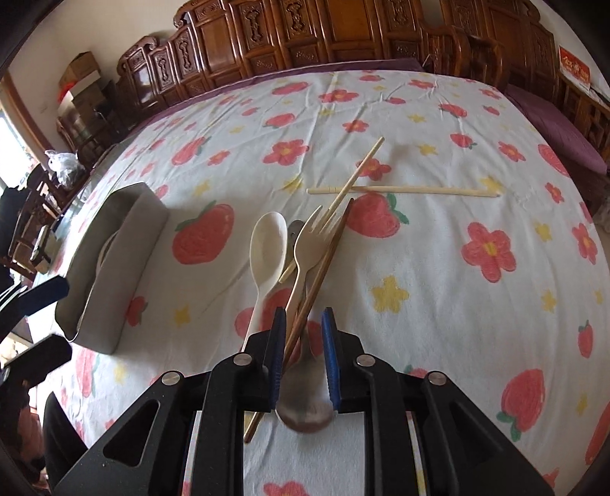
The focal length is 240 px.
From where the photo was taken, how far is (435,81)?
328 mm

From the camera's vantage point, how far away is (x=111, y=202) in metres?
0.258

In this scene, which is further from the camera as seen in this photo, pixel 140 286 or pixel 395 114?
pixel 395 114

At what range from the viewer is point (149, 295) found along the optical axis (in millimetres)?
206

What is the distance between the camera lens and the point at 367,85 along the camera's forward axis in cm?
34.4

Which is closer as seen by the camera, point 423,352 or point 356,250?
point 423,352

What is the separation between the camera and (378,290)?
0.519ft

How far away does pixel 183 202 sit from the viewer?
10.64 inches

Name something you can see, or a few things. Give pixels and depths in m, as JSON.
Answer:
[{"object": "metal bin", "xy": [113, 268], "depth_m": 0.185}, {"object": "fork", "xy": [305, 248], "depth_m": 0.175}, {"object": "metal spoon", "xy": [305, 405], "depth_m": 0.130}]

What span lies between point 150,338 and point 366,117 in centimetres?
37.1

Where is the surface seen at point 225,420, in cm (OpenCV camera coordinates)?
(-2.1, 4.4, 5.0)

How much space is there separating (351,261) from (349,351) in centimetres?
9.5

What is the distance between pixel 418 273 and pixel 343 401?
4.75 inches

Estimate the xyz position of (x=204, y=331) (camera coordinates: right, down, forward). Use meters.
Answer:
(-0.081, 0.060, 0.172)

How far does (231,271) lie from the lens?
19.6 cm

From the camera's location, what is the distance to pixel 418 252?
0.542 ft

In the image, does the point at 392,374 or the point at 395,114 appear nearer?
the point at 392,374

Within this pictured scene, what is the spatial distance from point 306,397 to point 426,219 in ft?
0.540
